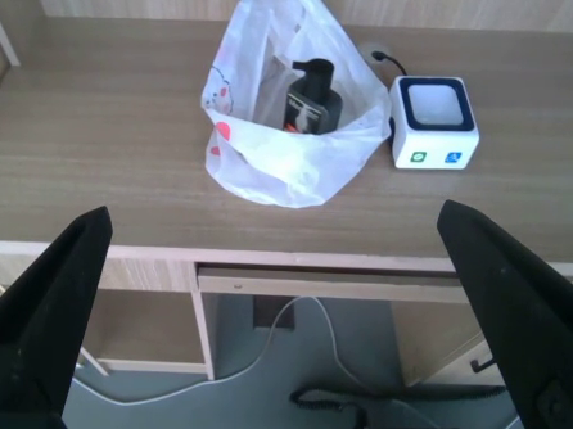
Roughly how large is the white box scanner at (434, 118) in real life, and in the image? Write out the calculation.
True size ~ 12.1 cm
Opposite edges: (434, 77), (434, 168)
Size in pixels = 168 - 77 = 91 px
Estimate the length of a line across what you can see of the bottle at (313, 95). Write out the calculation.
True size ~ 5.9 cm
Opposite edges: (288, 93), (340, 99)
Size in pixels = sqrt((340 - 288)**2 + (99 - 93)**2) = 52 px
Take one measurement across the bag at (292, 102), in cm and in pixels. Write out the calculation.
True size ~ 23.9 cm
Opposite edges: (202, 102), (389, 102)
Size in pixels = 389 - 202 = 187 px
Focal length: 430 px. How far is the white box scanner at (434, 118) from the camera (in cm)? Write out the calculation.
Distance = focal length * true size / size in pixels = 430 * 12.1 / 91 = 57.2 cm
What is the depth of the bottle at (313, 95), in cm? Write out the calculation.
Distance = focal length * true size / size in pixels = 430 * 5.9 / 52 = 48.8 cm
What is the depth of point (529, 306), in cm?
8.9
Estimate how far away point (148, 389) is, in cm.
108.1
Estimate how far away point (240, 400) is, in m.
1.065
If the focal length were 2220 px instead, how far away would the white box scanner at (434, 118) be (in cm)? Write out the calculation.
Distance = focal length * true size / size in pixels = 2220 * 12.1 / 91 = 295.2 cm
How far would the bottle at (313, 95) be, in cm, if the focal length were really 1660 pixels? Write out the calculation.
Distance = focal length * true size / size in pixels = 1660 * 5.9 / 52 = 188.3 cm
